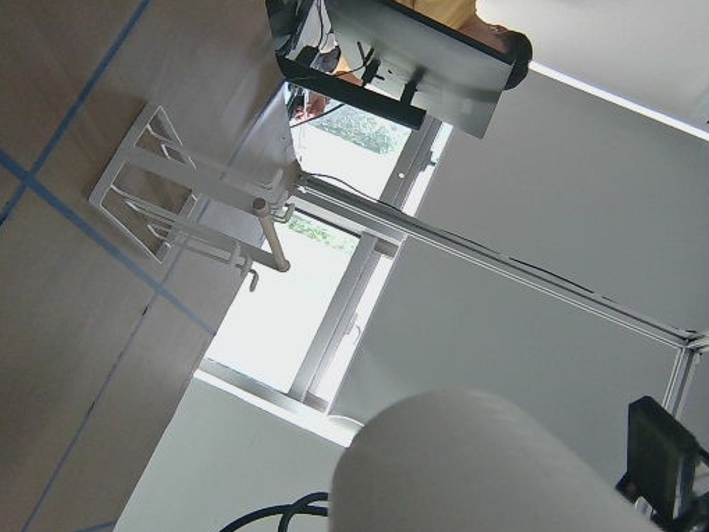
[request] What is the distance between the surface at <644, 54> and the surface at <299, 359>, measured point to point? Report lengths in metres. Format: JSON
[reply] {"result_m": 1.84}
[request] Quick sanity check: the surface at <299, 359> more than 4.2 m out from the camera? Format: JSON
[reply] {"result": false}
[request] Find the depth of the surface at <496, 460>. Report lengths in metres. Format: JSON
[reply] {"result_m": 0.24}
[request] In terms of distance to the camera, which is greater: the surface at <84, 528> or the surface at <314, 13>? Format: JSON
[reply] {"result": "surface at <314, 13>"}
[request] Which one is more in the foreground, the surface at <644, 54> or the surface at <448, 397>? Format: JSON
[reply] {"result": "surface at <448, 397>"}
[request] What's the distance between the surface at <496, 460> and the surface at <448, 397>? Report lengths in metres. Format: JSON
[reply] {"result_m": 0.06}
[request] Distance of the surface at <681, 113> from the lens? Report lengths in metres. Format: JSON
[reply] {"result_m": 2.71}
